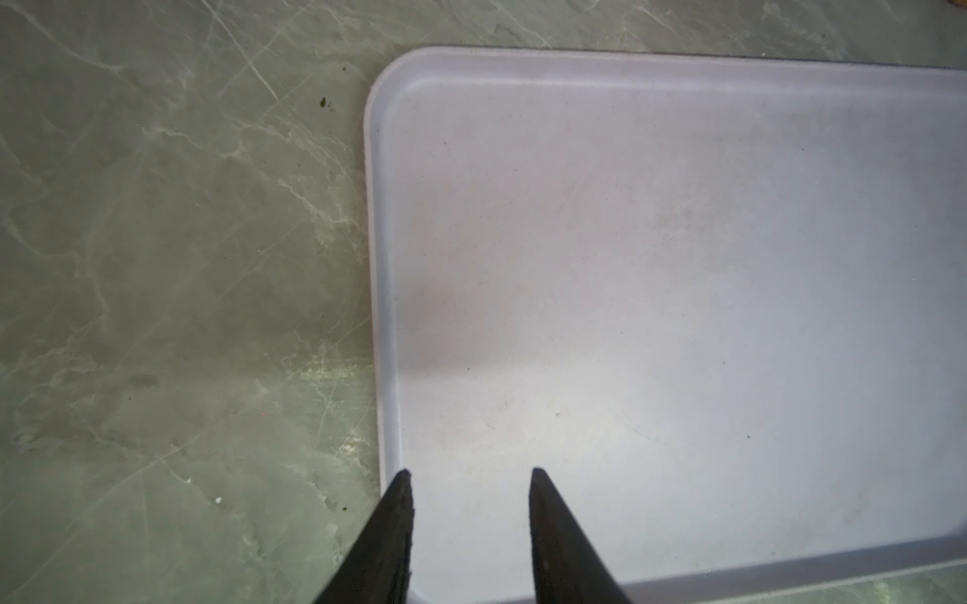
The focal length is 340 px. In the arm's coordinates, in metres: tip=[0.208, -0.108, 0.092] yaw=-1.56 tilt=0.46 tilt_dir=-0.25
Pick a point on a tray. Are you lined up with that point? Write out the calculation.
Tray: at (670, 242)
Where the gripper would land: (449, 399)
Error right in the image ≈ 0.121 m
Error up in the image ≈ 0.076 m
Image right, in the arm's axes = (cos(yaw), sin(yaw)) = (cos(-1.56), sin(-1.56)) = (0.011, -1.000)
Image up, in the arm's axes = (-sin(yaw), cos(yaw)) = (1.000, 0.011)
Move = error right × image right + error up × image up = 0.121 × (0.011, -1.000) + 0.076 × (1.000, 0.011) = (0.077, -0.120) m
Target = tip + move = (0.208, -0.108) + (0.077, -0.120) = (0.285, -0.228) m
Distance to move = √(0.077² + (-0.120)²) = 0.143 m
Lined up (within 0.02 m)? 0.143 ≥ 0.02, so no
